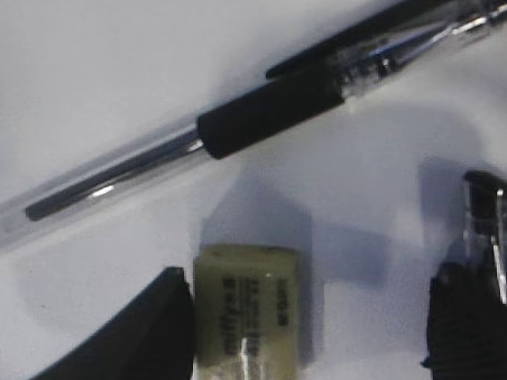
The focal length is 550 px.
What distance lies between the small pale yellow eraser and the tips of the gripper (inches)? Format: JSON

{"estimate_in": 0.6}

